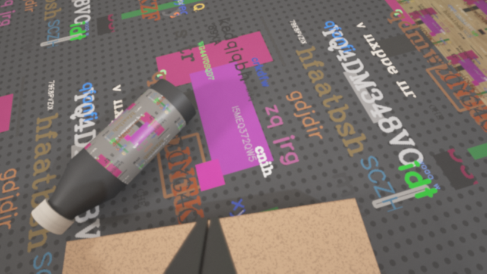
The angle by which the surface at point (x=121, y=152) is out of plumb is 56 degrees.
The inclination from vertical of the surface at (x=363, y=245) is 90 degrees.
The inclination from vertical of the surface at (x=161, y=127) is 35 degrees.
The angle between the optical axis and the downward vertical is 26 degrees.
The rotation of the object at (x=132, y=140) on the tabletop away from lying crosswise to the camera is 52 degrees.
